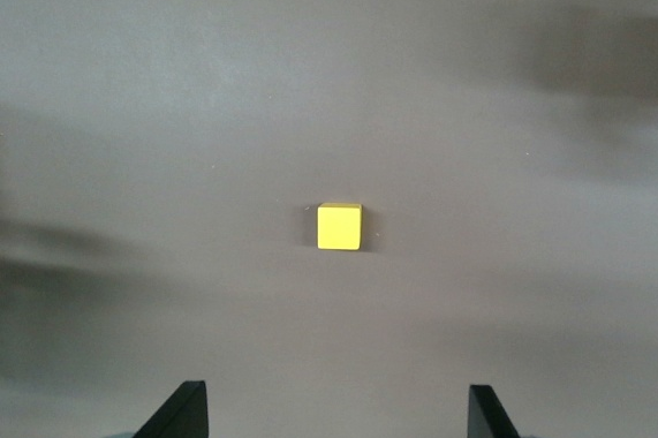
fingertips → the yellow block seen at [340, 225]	0.37 meters
